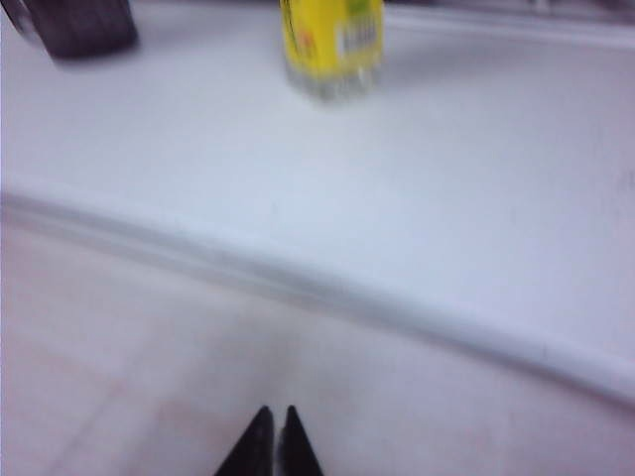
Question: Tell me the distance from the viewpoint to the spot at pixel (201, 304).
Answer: 7.2 in, roughly.

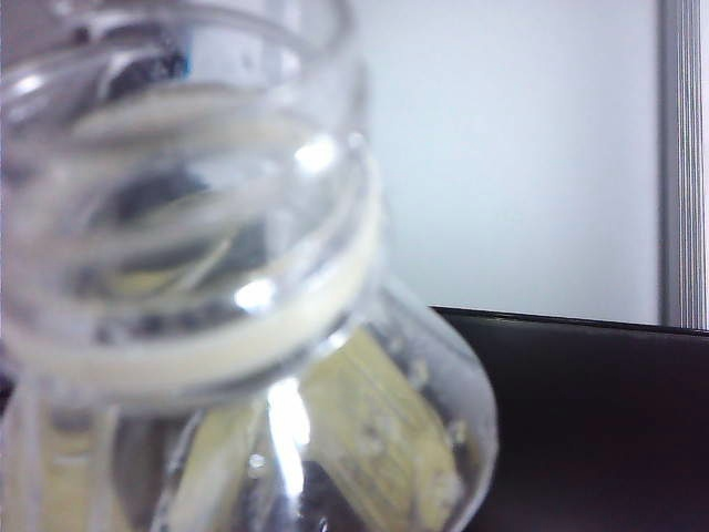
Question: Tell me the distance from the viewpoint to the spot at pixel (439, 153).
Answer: 13.9 in, roughly.

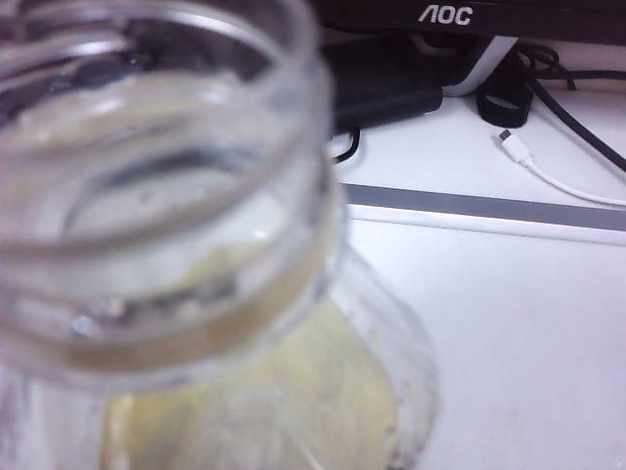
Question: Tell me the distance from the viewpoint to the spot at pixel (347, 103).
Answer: 10.1 in, roughly.

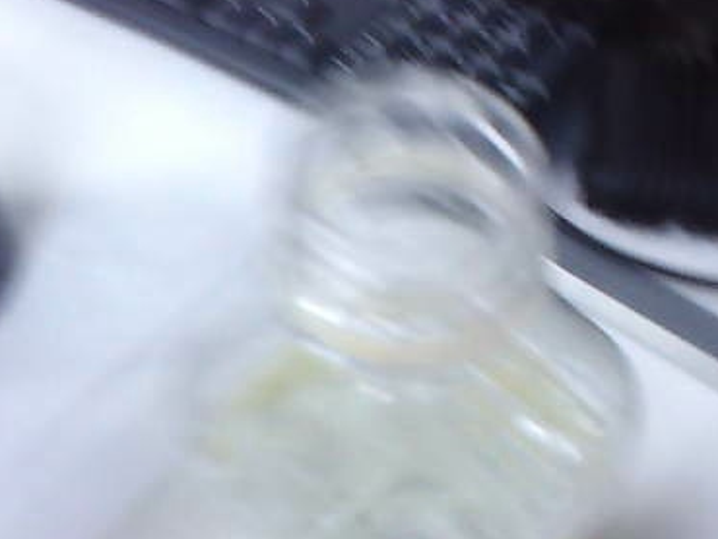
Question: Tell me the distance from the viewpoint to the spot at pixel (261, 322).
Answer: 11.5 in, roughly.

